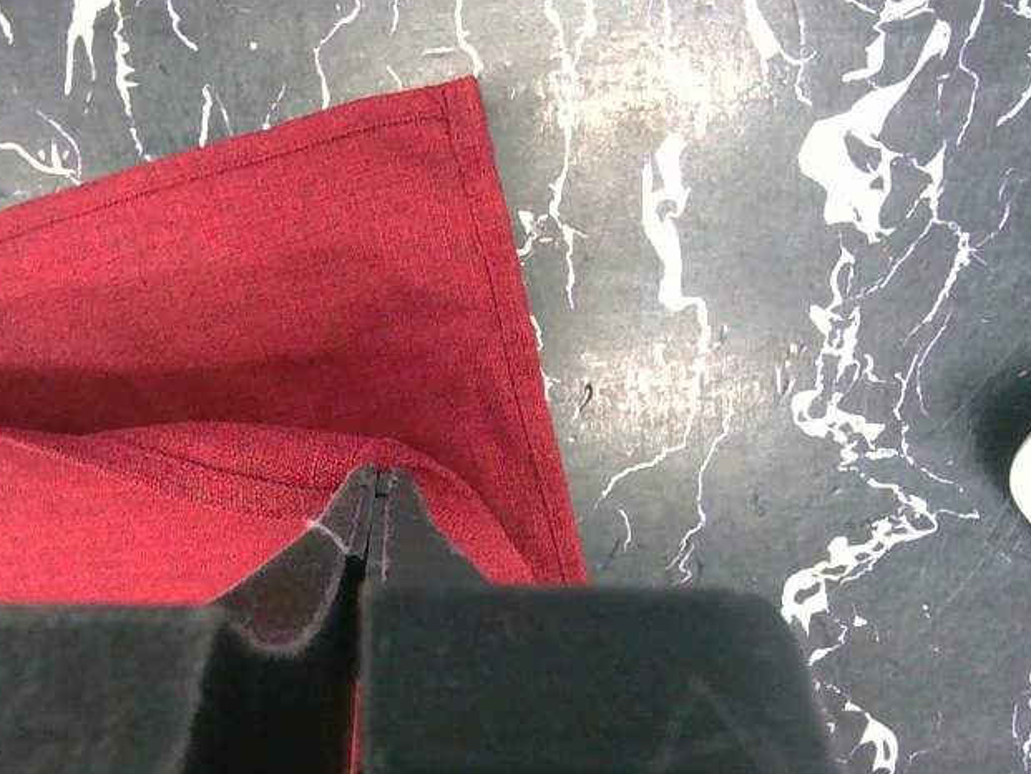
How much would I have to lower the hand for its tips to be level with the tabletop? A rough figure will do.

Approx. 10 centimetres.

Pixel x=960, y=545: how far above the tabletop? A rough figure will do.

Approx. 0 centimetres.

